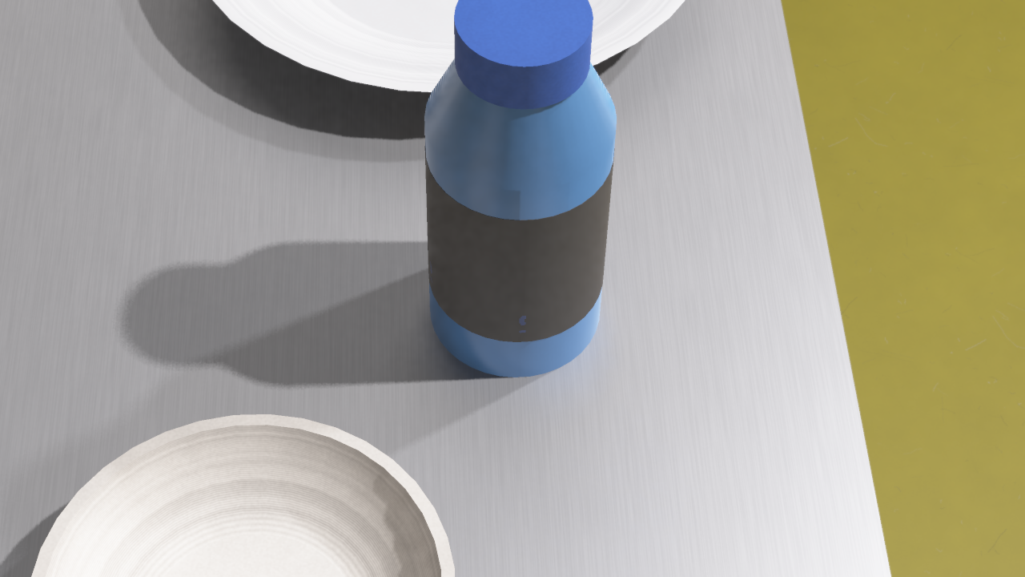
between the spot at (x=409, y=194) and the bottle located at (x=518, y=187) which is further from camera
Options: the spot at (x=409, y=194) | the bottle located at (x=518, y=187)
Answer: the spot at (x=409, y=194)
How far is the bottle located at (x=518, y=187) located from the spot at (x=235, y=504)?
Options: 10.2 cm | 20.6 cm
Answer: 10.2 cm
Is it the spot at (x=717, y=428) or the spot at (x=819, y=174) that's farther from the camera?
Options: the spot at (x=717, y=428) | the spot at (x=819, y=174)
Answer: the spot at (x=819, y=174)
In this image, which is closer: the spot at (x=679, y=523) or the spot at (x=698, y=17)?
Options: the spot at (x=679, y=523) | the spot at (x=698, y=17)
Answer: the spot at (x=679, y=523)
